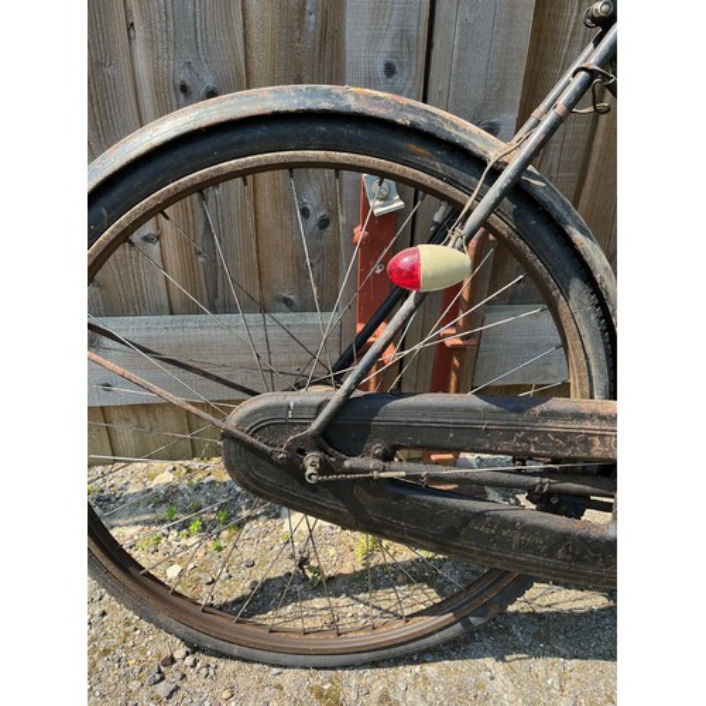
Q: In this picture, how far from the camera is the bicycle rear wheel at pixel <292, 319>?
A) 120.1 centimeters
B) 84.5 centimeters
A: A) 120.1 centimeters
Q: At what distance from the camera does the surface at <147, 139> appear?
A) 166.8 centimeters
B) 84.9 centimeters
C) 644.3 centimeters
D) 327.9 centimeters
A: B) 84.9 centimeters
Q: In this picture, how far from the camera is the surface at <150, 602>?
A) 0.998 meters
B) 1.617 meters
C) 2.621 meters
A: A) 0.998 meters
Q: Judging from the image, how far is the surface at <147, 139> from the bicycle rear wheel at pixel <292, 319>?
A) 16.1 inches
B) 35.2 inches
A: A) 16.1 inches
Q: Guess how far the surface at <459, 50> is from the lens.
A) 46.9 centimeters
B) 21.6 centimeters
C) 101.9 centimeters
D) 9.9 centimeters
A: C) 101.9 centimeters
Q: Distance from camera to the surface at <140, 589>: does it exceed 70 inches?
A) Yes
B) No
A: B) No
